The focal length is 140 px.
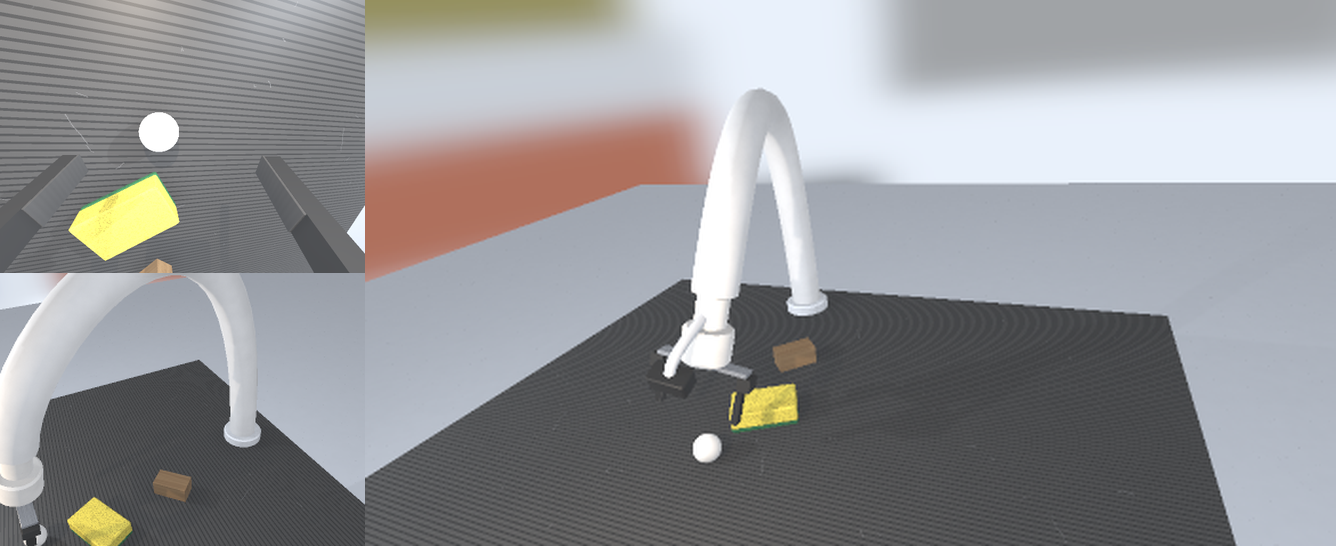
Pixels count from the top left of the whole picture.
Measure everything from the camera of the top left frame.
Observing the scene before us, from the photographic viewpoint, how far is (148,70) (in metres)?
0.136

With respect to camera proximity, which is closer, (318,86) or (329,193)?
(318,86)

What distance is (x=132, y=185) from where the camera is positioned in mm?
166

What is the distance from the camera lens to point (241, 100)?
169 millimetres

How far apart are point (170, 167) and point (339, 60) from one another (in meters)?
0.262

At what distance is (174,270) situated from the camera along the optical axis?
0.835ft

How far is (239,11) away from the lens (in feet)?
0.446

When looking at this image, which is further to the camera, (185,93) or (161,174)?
(161,174)

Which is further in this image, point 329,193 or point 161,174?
point 329,193

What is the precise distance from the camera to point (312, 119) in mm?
203

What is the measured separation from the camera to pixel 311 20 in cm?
15.4

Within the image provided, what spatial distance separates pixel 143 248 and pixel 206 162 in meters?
0.173

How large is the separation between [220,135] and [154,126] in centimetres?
9.5

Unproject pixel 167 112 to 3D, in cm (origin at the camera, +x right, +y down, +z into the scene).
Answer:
(-1.6, -2.7, 15.4)

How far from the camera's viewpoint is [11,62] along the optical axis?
0.371 ft

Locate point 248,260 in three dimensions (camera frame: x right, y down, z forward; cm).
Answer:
(14.4, 27.1, 29.8)

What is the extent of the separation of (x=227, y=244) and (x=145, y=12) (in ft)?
1.201
